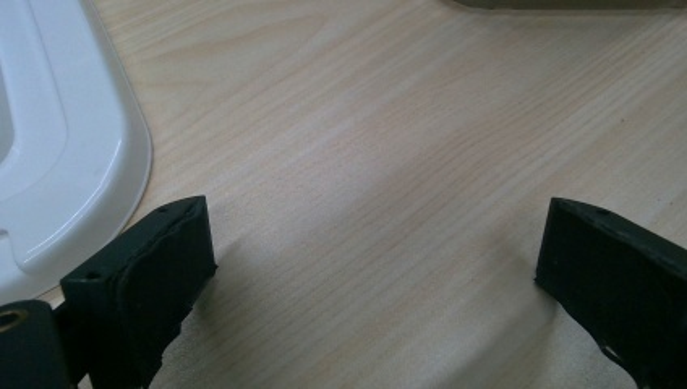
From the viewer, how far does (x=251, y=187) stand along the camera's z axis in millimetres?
113

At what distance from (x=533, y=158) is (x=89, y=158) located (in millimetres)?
139

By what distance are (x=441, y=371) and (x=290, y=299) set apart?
0.044 meters

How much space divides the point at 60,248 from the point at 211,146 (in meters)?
0.051

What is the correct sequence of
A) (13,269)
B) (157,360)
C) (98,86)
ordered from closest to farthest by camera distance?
(157,360), (13,269), (98,86)

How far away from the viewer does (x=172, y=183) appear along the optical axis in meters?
0.113

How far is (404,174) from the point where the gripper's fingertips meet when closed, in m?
0.017

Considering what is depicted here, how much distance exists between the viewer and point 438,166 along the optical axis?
115mm

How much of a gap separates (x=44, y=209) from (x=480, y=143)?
0.132 meters

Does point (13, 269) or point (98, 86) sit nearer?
point (13, 269)

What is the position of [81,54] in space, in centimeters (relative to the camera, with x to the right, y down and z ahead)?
(-9.2, -4.9, 12.3)

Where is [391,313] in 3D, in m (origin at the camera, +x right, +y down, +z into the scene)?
(0.013, 0.032, 0.096)

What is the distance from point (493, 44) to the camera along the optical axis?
0.139 m

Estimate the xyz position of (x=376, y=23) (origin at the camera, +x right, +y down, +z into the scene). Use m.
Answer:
(0.013, -0.070, 0.144)

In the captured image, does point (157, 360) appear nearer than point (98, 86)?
Yes

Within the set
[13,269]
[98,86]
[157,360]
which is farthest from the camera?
[98,86]

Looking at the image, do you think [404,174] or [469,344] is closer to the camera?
[469,344]

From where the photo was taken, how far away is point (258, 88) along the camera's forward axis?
13.0cm

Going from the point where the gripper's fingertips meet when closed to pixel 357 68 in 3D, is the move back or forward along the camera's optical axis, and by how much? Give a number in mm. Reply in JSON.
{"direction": "forward", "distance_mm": 20}

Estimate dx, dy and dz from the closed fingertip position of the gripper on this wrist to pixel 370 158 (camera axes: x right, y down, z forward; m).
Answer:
(-0.001, -0.020, 0.003)

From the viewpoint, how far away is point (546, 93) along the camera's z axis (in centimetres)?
12.8

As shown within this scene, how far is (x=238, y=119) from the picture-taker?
4.88 inches

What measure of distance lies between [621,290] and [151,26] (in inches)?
6.96

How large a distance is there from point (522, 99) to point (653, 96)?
4.8 cm

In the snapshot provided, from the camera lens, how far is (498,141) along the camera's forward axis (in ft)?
0.391

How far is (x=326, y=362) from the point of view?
0.091m

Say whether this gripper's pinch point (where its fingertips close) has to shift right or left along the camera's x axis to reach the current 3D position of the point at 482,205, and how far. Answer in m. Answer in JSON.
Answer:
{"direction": "right", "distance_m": 0.033}
